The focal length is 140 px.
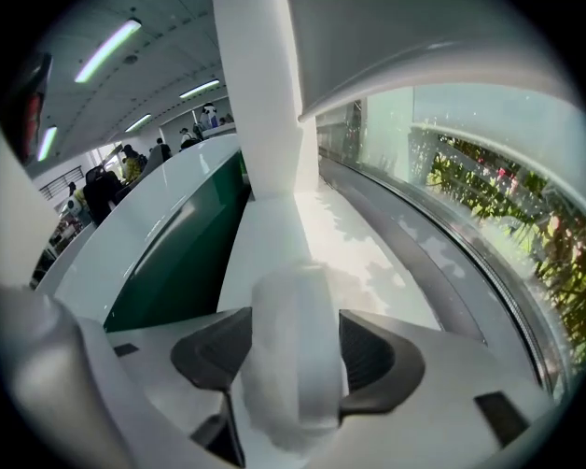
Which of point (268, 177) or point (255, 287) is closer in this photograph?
point (255, 287)

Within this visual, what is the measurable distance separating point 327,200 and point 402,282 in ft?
0.830

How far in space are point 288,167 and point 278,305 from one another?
34.6 cm

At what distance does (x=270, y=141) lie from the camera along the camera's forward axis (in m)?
0.332

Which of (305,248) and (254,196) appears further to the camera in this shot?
(254,196)

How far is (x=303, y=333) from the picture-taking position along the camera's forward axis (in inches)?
5.29

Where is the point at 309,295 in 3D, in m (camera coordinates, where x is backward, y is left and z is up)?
(-0.171, -0.021, -0.078)

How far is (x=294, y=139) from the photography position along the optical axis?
33.5cm

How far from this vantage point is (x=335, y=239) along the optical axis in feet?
0.789

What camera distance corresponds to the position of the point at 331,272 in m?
0.192

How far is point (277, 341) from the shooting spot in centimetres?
13.0

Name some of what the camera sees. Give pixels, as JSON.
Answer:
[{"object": "white square column", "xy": [261, 99]}]

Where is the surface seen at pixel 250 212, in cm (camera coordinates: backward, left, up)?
(-35.8, 11.1, 5.7)

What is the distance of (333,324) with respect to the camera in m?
0.137

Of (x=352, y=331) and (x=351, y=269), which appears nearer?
(x=352, y=331)

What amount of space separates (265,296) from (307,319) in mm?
64

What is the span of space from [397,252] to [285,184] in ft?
1.083

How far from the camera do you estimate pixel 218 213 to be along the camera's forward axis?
0.315 meters
